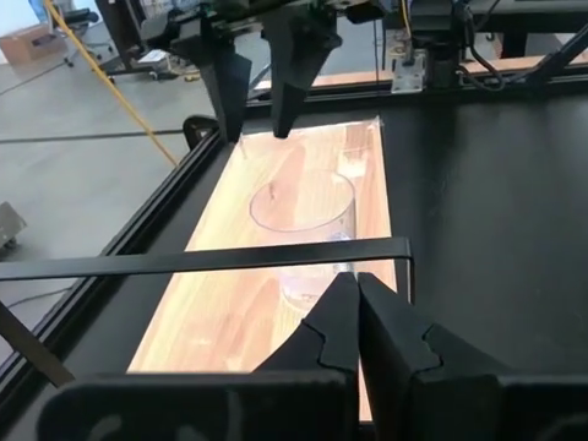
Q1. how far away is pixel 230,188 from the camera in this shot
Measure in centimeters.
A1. Around 47.4 cm

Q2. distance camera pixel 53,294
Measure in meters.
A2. Around 1.745 m

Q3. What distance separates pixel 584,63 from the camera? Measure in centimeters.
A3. Around 60.9 cm

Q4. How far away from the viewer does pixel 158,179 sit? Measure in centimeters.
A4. Around 238.8 cm

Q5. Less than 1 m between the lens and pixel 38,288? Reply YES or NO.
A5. NO

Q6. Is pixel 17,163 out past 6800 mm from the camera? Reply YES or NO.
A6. NO

